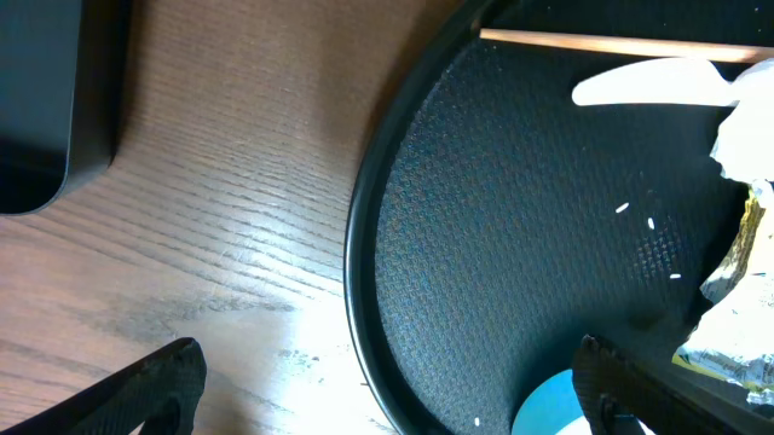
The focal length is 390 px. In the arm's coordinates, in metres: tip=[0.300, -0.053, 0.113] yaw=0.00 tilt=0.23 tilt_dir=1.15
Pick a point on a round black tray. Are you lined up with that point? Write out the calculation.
Round black tray: pixel (498, 264)
Spot straight below the gripper: (367, 231)
Offset right in the image ≈ 0.075 m
Offset up in the image ≈ -0.023 m
Image right, in the arm's axes = (cos(yaw), sin(yaw)) = (cos(0.00), sin(0.00)) = (1.000, 0.000)
Image up, in the arm's axes = (-sin(yaw), cos(yaw)) = (0.000, 1.000)
Move = offset right · image right + offset up · image up = 0.075 · (1.000, 0.000) + (-0.023) · (0.000, 1.000) = (0.075, -0.023) m
New position = tip + move = (0.300, -0.053) + (0.075, -0.023) = (0.375, -0.076) m
Length of the move = √(0.075² + (-0.023)²) = 0.078 m
Lined up (within 0.02 m)? 0.078 ≥ 0.02, so no
